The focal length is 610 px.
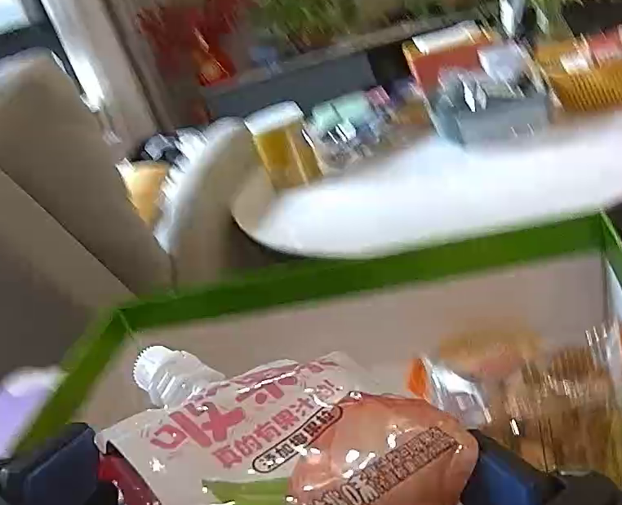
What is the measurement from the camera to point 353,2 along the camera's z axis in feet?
7.559

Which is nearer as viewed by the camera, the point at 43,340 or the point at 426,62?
the point at 43,340

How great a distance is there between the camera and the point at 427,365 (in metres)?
0.222

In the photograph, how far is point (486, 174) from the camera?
0.768 metres

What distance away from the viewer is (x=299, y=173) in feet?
3.092

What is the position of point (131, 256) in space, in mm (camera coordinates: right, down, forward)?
(-217, 4, 718)

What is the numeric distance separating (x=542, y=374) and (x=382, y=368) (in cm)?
13.9

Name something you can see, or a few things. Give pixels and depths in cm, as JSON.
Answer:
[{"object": "box", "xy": [350, 268], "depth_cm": 31.2}, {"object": "pink peach jelly pouch", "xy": [309, 480], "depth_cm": 10.3}]

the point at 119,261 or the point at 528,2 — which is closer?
the point at 119,261

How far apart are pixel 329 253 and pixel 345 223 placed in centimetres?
7.5

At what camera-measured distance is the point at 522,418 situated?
182 millimetres

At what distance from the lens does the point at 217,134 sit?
41.37 inches

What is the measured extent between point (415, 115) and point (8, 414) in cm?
81.9

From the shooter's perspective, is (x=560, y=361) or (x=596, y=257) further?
(x=596, y=257)

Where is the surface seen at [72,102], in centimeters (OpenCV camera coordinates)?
(-25.7, -16.6, 61.1)

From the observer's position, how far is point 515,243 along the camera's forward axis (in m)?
0.288

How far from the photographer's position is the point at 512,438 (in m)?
0.180

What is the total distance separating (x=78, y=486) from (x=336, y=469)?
0.172ft
